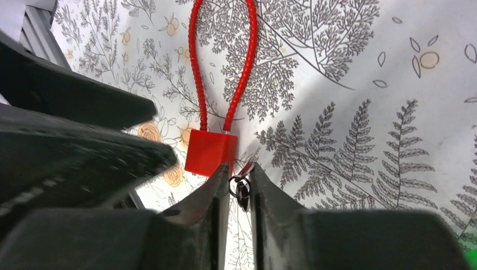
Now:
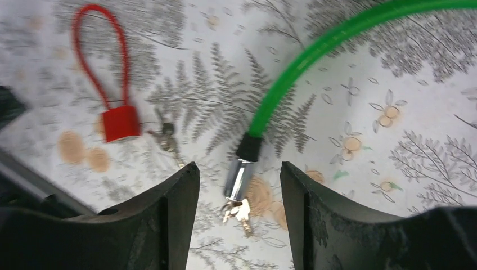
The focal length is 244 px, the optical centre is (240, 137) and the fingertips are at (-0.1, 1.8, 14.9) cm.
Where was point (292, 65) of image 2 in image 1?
out of view
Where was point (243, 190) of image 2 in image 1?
out of view
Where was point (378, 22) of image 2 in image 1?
out of view
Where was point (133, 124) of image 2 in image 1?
[226, 156]
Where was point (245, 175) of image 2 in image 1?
out of view
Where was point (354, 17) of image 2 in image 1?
out of view
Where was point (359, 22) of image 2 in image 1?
out of view
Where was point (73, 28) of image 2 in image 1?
[197, 1]
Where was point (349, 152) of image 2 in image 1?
out of view
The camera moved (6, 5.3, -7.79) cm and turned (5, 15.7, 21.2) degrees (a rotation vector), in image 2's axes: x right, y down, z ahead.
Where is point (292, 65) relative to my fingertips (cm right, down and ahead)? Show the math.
In image 1: out of view, so can't triangulate
Estimated depth ≈ 18.7 cm
Right of the camera = (x − centre x) × depth / focal length = (292 − 240) × 18.7 / 244 = 4.0 cm
Down from the camera = (y − centre y) × depth / focal length = (65 − 137) × 18.7 / 244 = -5.5 cm
From the fingertips = (right, down, depth) − fingertips = (4.0, -5.5, 18.7) − (-0.1, 1.8, 14.9) = (4.1, -7.3, 3.8) cm
Between the fingers? no
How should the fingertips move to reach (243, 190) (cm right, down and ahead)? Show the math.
In image 1: out of view, so can't triangulate
Estimated depth ≈ 20.7 cm
Right of the camera = (x − centre x) × depth / focal length = (243 − 240) × 20.7 / 244 = 0.3 cm
Down from the camera = (y − centre y) × depth / focal length = (190 − 137) × 20.7 / 244 = 4.5 cm
From the fingertips = (right, down, depth) − fingertips = (0.3, 4.5, 20.7) − (-0.1, 1.8, 14.9) = (0.4, 2.7, 5.8) cm
Between the fingers? no
